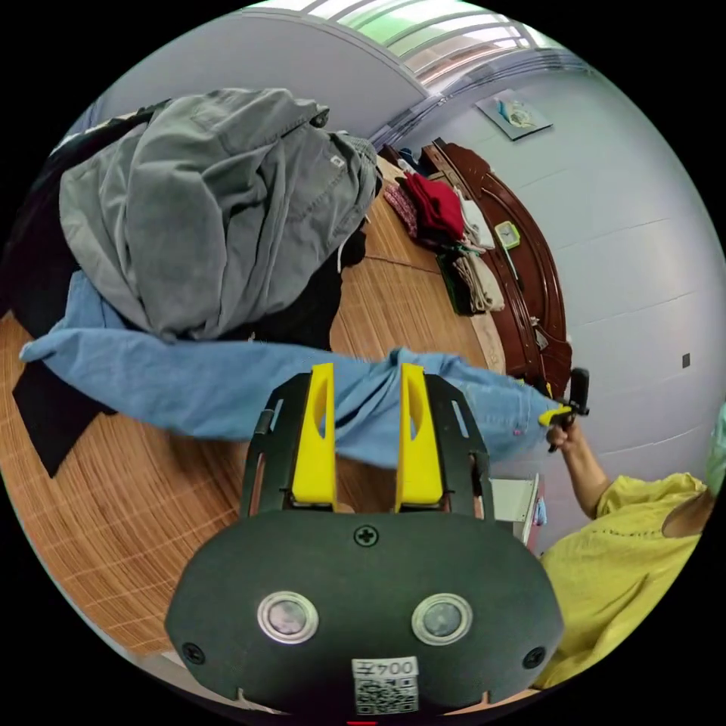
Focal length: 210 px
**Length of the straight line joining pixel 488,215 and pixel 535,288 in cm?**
Approx. 60.3 cm

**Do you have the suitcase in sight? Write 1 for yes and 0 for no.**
0

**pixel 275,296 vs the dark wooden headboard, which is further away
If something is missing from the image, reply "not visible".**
The dark wooden headboard

